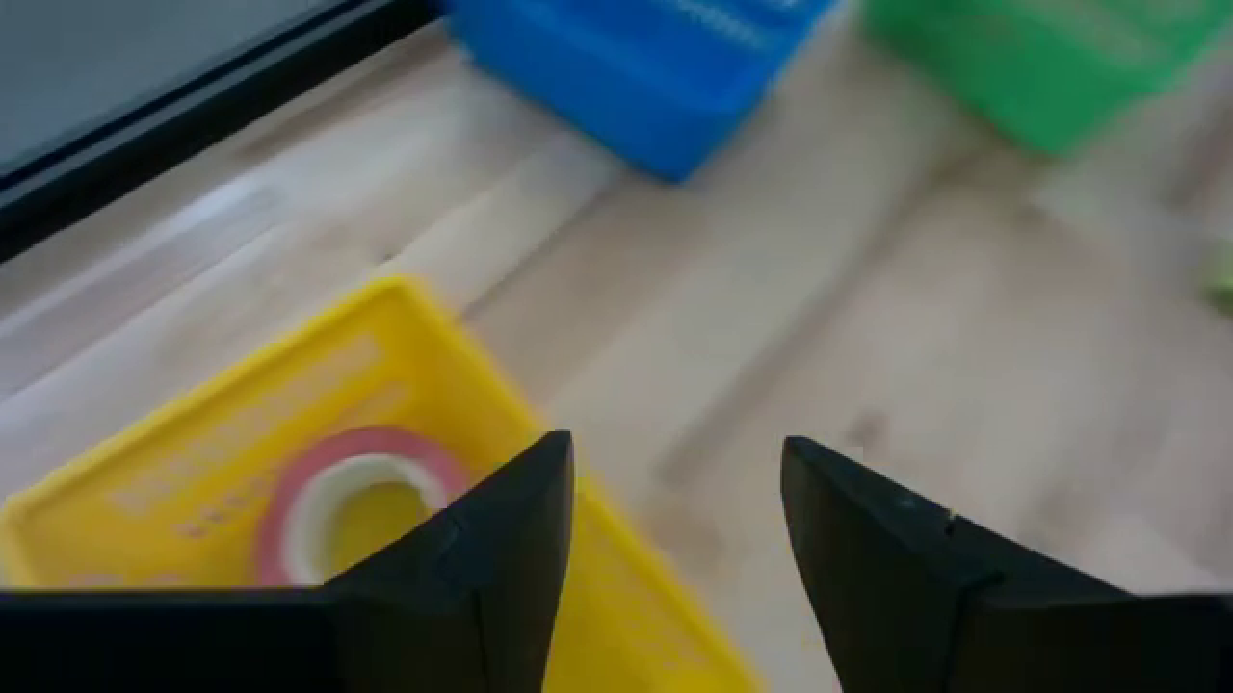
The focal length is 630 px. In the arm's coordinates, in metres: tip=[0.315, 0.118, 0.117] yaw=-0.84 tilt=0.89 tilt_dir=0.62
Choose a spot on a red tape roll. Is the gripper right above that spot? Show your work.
Red tape roll: pixel (357, 505)
Spot straight below the gripper: (626, 554)
Error right in the picture: about -0.086 m
Error up in the picture: about 0.023 m
Picture right, in the arm's axes = (cos(yaw), sin(yaw)) = (cos(-0.84), sin(-0.84)) = (0.667, -0.745)
Picture up, in the arm's axes = (-sin(yaw), cos(yaw)) = (0.745, 0.667)
Move = error right * picture right + error up * picture up = -0.086 * (0.667, -0.745) + 0.023 * (0.745, 0.667) = (-0.040, 0.079) m
Goal = tip + move = (0.315, 0.118) + (-0.040, 0.079) = (0.275, 0.197) m
Distance to move = sqrt((-0.040)^2 + 0.079^2) = 0.089 m
Lined up (within 0.02 m)? 0.089 >= 0.02, so no
